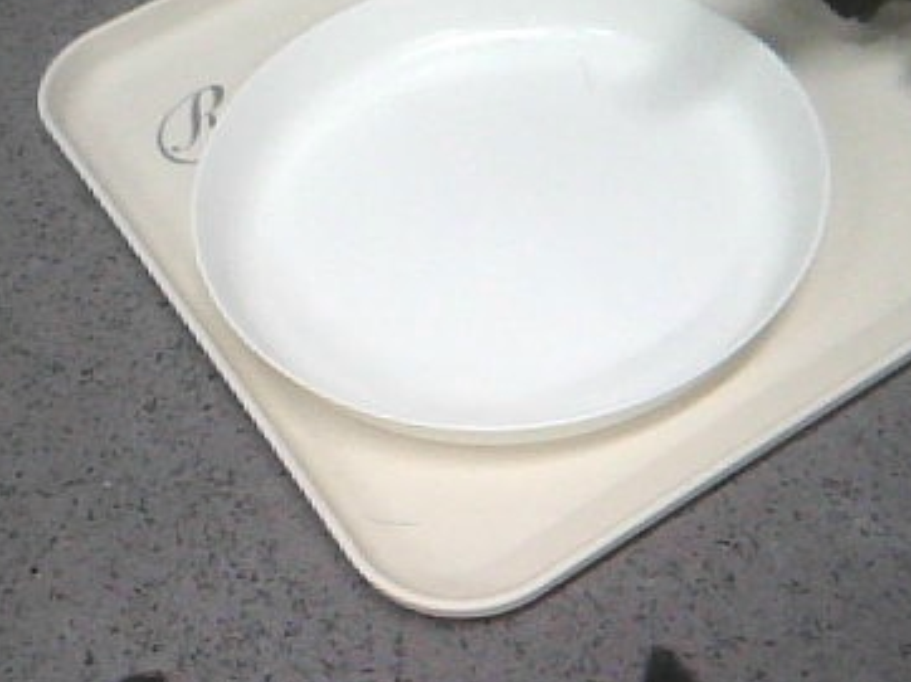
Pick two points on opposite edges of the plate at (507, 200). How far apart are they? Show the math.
Actual size ≈ 18.2 cm
Edge pixels: (195, 205), (826, 205)
Apparent size = 826 − 195 = 631 px
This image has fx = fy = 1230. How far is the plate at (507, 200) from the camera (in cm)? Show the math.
Distance from the camera = focal length × actual size ÷ apparent size = 1230 × 18.2 ÷ 631 = 35.5 cm
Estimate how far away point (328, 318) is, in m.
0.36
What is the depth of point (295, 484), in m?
0.33
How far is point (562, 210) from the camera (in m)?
0.37
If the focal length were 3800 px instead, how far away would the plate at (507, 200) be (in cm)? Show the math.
Distance from the camera = focal length × actual size ÷ apparent size = 3800 × 18.2 ÷ 631 = 109.6 cm
